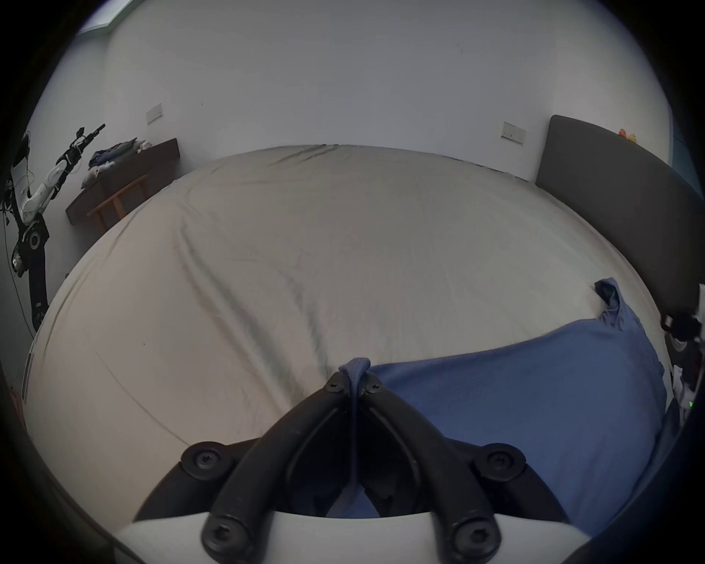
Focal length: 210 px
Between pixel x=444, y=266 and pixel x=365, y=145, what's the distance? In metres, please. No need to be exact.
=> 0.93m
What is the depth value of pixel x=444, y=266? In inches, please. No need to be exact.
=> 10in
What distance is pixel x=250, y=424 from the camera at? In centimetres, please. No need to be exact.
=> 12cm
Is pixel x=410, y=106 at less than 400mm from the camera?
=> no
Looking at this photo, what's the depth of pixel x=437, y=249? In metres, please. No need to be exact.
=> 0.27m
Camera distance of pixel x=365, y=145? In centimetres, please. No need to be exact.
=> 90cm
